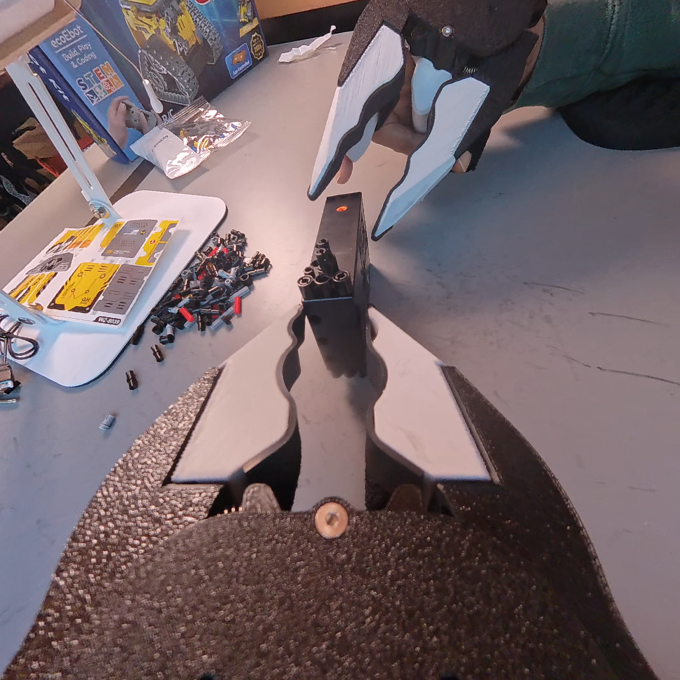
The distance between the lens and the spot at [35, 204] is 15.7 inches.
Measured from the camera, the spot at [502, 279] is 7.9 inches away.
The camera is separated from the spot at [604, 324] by 6.7 inches.
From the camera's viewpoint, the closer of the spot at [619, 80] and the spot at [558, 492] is the spot at [558, 492].
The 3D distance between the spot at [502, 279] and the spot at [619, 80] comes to 8.3 inches.
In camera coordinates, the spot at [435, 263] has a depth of 8.6 inches.
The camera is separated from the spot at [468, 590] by 1.7 inches.
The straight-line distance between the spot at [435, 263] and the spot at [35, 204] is 21.4 inches.
